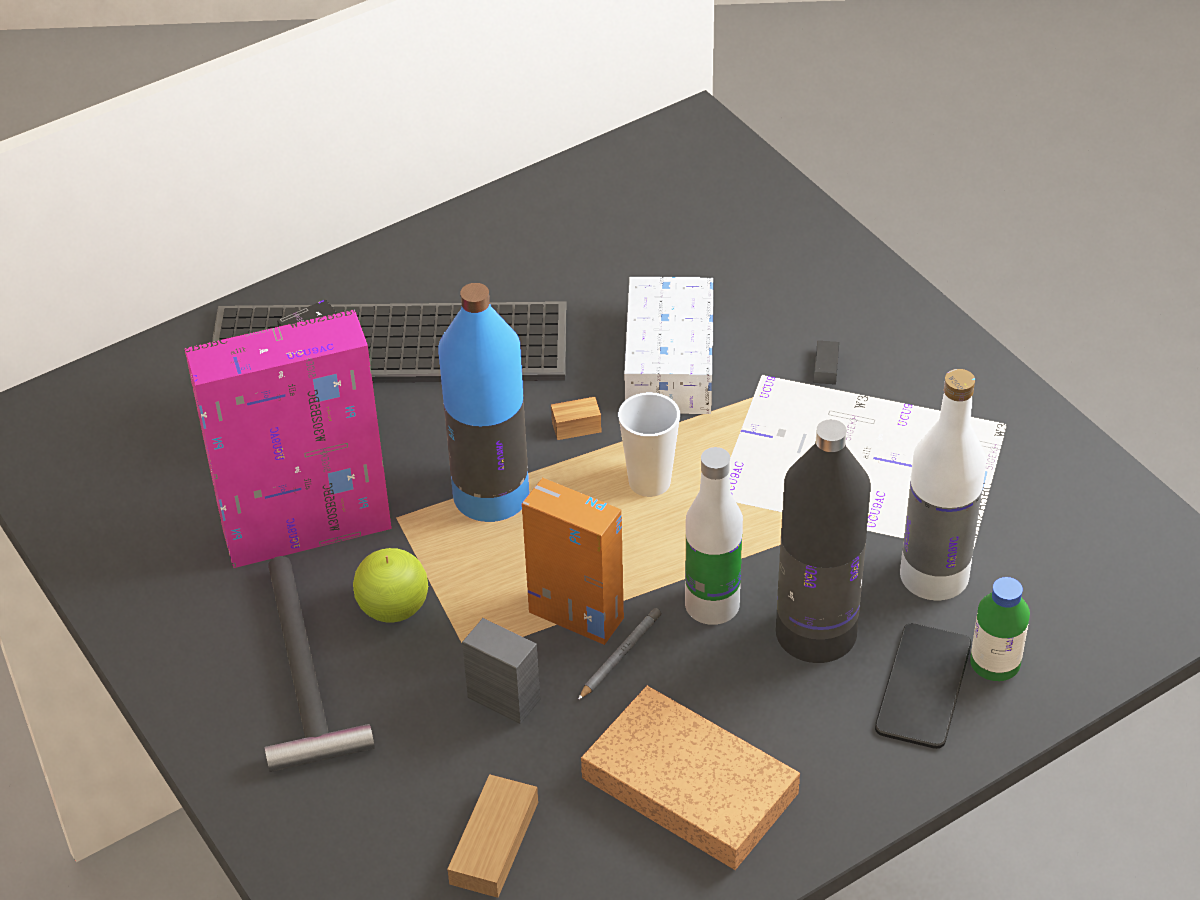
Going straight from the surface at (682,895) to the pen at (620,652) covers 0.30 meters.
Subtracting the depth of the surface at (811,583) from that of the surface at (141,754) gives 0.98 meters.
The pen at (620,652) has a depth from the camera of 2.41 meters.
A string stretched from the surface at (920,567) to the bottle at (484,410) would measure 0.50 meters.
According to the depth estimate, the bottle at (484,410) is 2.43 meters from the camera.
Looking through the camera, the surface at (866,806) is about 2.28 meters away.
